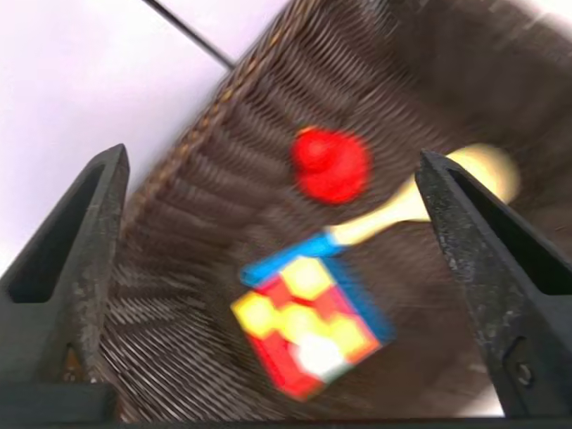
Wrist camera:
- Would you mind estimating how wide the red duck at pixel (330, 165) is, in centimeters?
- Around 5.4 cm across.
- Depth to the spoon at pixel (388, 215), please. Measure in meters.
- Around 0.301 m.
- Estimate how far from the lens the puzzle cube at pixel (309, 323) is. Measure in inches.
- Roughly 9.8 in from the viewpoint.
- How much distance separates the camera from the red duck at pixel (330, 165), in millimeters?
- Estimated at 297 mm.
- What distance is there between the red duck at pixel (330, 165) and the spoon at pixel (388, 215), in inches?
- ~2.0 in
